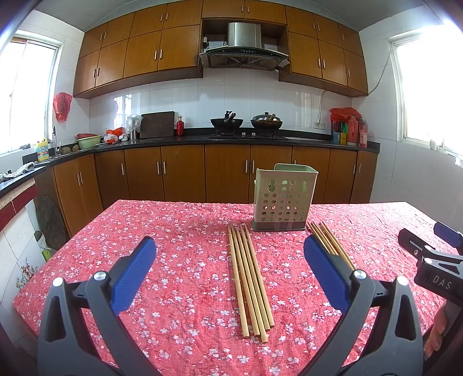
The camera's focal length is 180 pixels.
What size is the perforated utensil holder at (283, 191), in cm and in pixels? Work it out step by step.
Real size: about 15.4 cm
Edges: (283, 230), (287, 164)
Size in the image = sqrt((287 - 283)^2 + (230 - 164)^2) = 66 px
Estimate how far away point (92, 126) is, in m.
1.790
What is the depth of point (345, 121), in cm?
172.1
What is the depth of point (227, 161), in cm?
148.1
